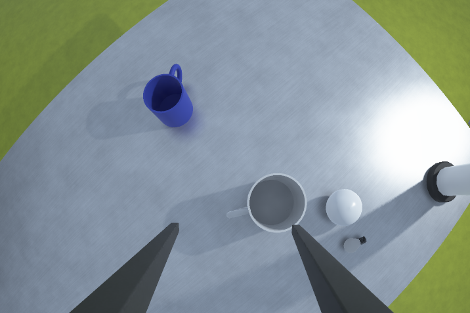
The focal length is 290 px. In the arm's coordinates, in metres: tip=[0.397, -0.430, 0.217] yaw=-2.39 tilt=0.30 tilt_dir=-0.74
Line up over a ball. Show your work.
Ball: pixel (344, 207)
Where the gripper would land: (240, 210)
Error right in the picture ≈ 0.175 m
Error up in the picture ≈ 0.002 m
Picture right, in the arm's axes = (cos(yaw), sin(yaw)) = (cos(-2.39), sin(-2.39)) = (-0.731, -0.683)
Picture up, in the arm's axes = (-sin(yaw), cos(yaw)) = (0.683, -0.731)
Move = error right × picture right + error up × picture up = 0.175 × (-0.731, -0.683) + 0.002 × (0.683, -0.731) = (-0.127, -0.121) m
Target = tip + move = (0.397, -0.430) + (-0.127, -0.121) = (0.270, -0.551) m
Distance to move = √((-0.127)² + (-0.121)²) = 0.175 m
Lined up already (within 0.02 m)? 0.175 ≥ 0.02, so no
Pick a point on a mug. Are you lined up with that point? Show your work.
Mug: pixel (274, 203)
Where the gripper would land: (240, 210)
Error right in the picture ≈ 0.063 m
Error up in the picture ≈ 0.011 m
Picture right, in the arm's axes = (cos(yaw), sin(yaw)) = (cos(-2.39), sin(-2.39)) = (-0.731, -0.683)
Picture up, in the arm's axes = (-sin(yaw), cos(yaw)) = (0.683, -0.731)
Move = error right × picture right + error up × picture up = 0.063 × (-0.731, -0.683) + 0.011 × (0.683, -0.731) = (-0.039, -0.051) m
Target = tip + move = (0.397, -0.430) + (-0.039, -0.051) = (0.358, -0.481) m
Distance to move = √((-0.039)² + (-0.051)²) = 0.064 m
Lined up (within 0.02 m)? 0.064 ≥ 0.02, so no
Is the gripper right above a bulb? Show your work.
Bulb: pixel (354, 244)
Where the gripper would land: (240, 210)
Error right in the picture ≈ 0.209 m
Error up in the picture ≈ -0.068 m
Picture right, in the arm's axes = (cos(yaw), sin(yaw)) = (cos(-2.39), sin(-2.39)) = (-0.731, -0.683)
Picture up, in the arm's axes = (-sin(yaw), cos(yaw)) = (0.683, -0.731)
Move = error right × picture right + error up × picture up = 0.209 × (-0.731, -0.683) + (-0.068) × (0.683, -0.731) = (-0.199, -0.093) m
Target = tip + move = (0.397, -0.430) + (-0.199, -0.093) = (0.198, -0.523) m
Distance to move = √((-0.199)² + (-0.093)²) = 0.220 m
Lined up (within 0.02 m)? 0.220 ≥ 0.02, so no
